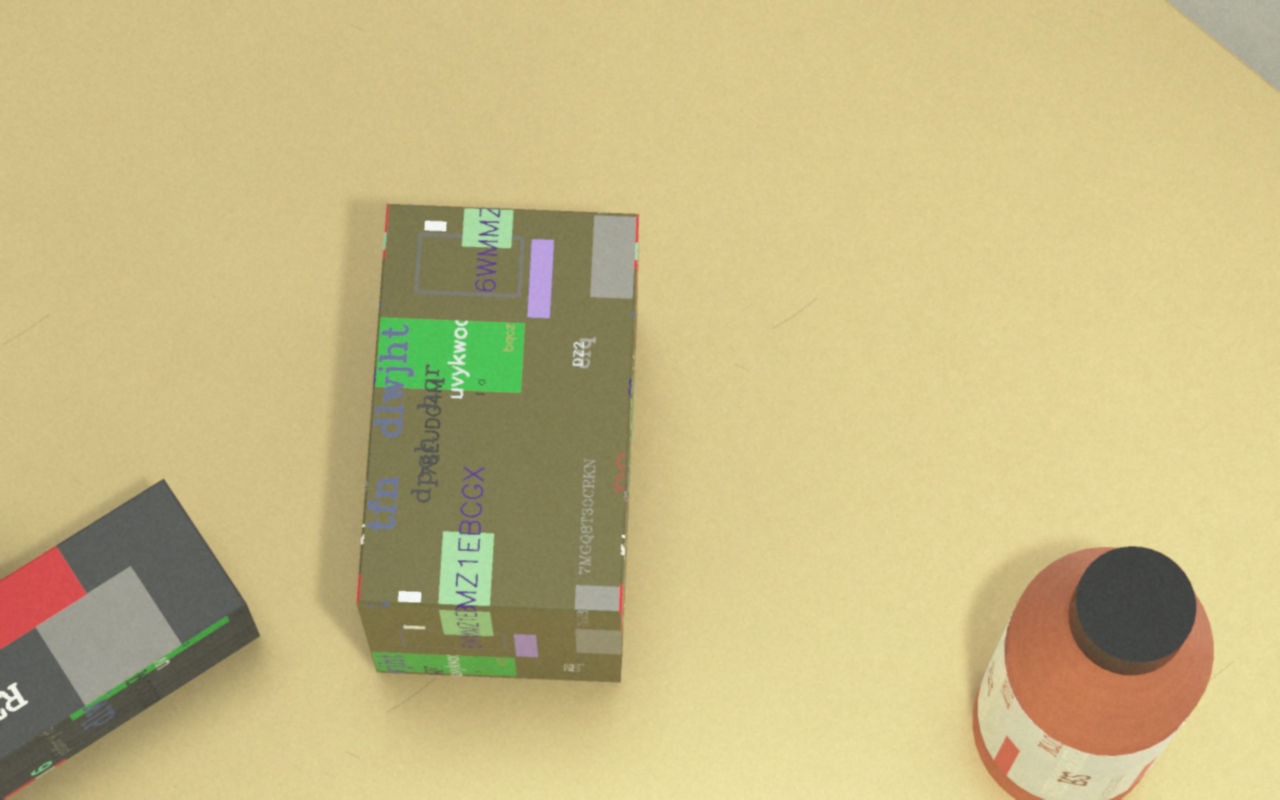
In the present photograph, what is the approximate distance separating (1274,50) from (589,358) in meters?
0.34

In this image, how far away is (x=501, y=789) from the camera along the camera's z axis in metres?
0.85

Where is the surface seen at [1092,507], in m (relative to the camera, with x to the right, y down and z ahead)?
(0.134, 0.032, 0.882)

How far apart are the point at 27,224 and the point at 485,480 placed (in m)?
0.19

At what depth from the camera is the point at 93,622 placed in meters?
0.83

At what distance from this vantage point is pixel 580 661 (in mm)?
841

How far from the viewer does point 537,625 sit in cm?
80.7

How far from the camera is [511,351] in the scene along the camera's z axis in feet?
2.69

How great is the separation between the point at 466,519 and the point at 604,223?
9.4 centimetres

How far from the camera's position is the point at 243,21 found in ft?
3.06

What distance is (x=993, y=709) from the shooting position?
2.677 ft

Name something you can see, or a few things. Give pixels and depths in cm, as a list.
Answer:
- box [500,443]: 80.9 cm

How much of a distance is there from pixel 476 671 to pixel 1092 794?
178 millimetres

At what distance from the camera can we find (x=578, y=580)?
0.80 meters

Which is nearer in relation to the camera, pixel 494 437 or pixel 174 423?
pixel 494 437

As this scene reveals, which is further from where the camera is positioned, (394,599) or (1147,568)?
(394,599)

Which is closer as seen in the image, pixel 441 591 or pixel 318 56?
pixel 441 591

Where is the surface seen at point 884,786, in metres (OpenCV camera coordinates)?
(0.070, 0.110, 0.853)
